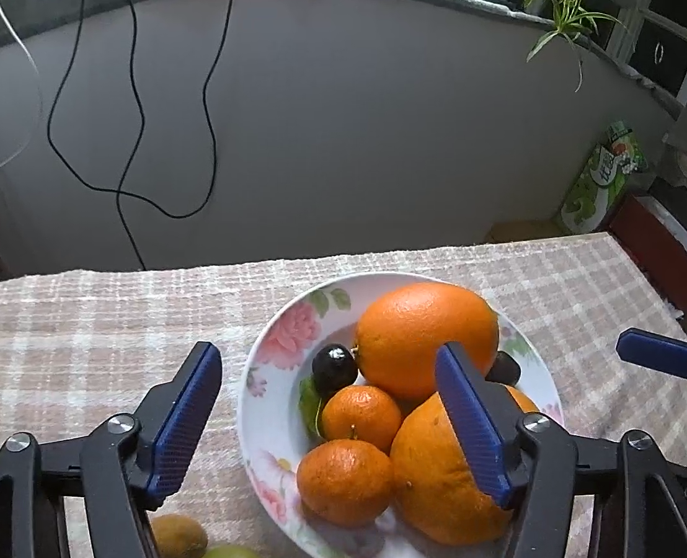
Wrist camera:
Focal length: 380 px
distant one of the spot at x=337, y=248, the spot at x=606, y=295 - The spot at x=337, y=248
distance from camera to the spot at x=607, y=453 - 66 millimeters
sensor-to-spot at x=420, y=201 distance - 669 millimeters
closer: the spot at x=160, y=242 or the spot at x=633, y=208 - The spot at x=160, y=242
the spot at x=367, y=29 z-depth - 405 millimeters
